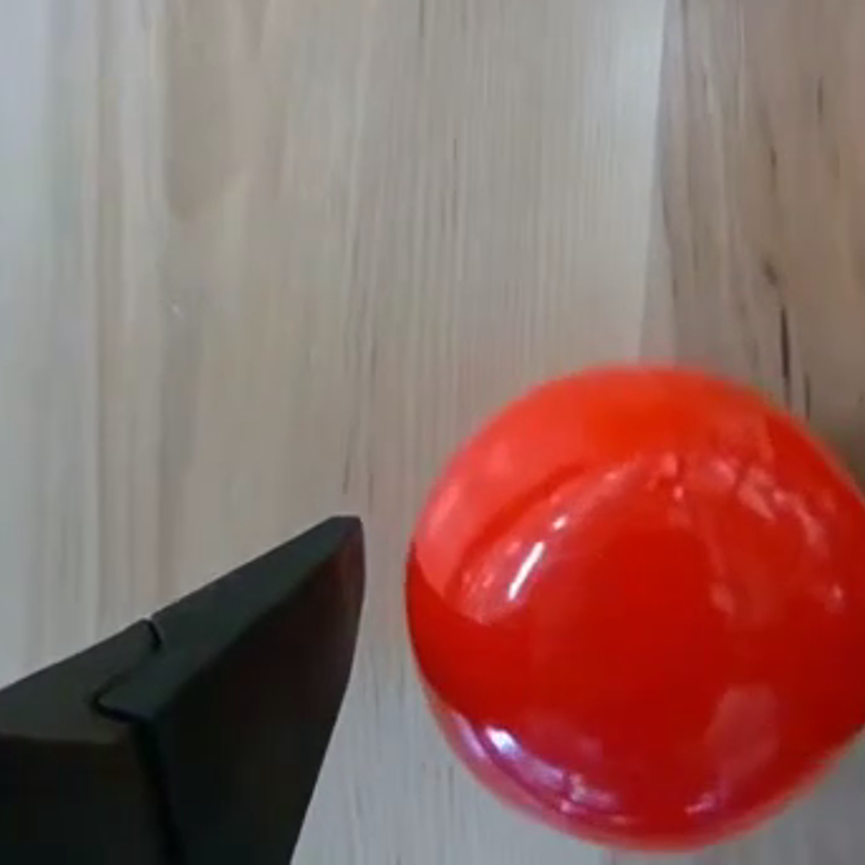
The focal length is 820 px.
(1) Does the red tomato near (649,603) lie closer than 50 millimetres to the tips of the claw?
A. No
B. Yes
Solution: B. Yes
